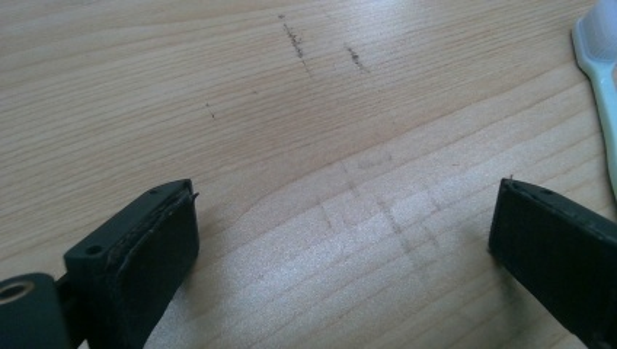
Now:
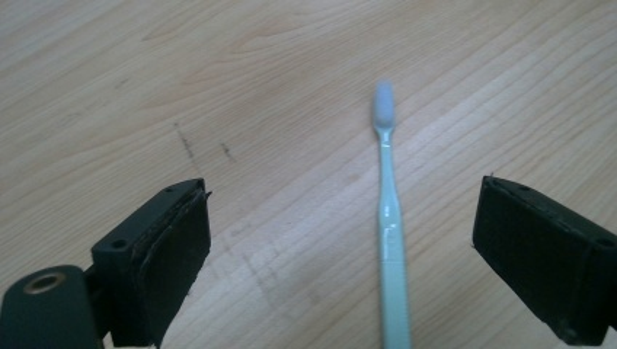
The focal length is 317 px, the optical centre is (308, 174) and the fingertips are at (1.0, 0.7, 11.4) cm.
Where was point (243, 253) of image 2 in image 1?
[379, 197]
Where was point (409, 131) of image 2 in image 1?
out of view
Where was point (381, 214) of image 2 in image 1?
out of view
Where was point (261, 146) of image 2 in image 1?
[407, 59]
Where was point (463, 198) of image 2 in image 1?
out of view
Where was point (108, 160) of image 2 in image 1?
[174, 41]
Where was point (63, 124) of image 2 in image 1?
out of view
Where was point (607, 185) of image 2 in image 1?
out of view
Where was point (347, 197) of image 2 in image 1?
[547, 144]
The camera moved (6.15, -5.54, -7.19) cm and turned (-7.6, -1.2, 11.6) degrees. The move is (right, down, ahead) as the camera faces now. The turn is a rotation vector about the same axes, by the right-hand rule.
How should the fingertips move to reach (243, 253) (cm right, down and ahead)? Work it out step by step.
Match in image 1: (379, 197)
Lens distortion: small
Without the rotation = (379, 197) rotated by (7.6, 1.2, -11.6) degrees = (385, 140)
Disparity in x = 385 - 243 = 142 px
Pixels from centre = 385 - 308 = 77 px
Depth = (focal length * move right - pixels from centre * move ahead) / disparity = (317 * 6.15 - 77 * (-7.19)) / 142 = (1949.55 - (-553.63)) / 142 = 2503.18 / 142 = 17.6 cm
Right of the camera = (x - centre x) * depth / focal length = (243 - 308) * 17.6 / 317 = -3.6 cm
Down from the camera = (y - centre y) * depth / focal length = (253 - 174) * 17.6 / 317 = 4.4 cm
Offset = (right, down, depth) - fingertips = (-3.6, 4.4, 17.6) - (1.0, 0.7, 11.4) = (-4.6, 3.7, 6.2) cm
Between the fingers? no
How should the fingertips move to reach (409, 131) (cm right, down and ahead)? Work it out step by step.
Match in image 1: out of view, so can't triangulate
Depth: about 18.7 cm
Right of the camera = (x - centre x) * depth / focal length = (409 - 308) * 18.7 / 317 = 6.0 cm
Down from the camera = (y - centre y) * depth / focal length = (131 - 174) * 18.7 / 317 = -2.5 cm
Offset = (right, down, depth) - fingertips = (6.0, -2.5, 18.7) - (1.0, 0.7, 11.4) = (5.0, -3.2, 7.3) cm
Between the fingers? no
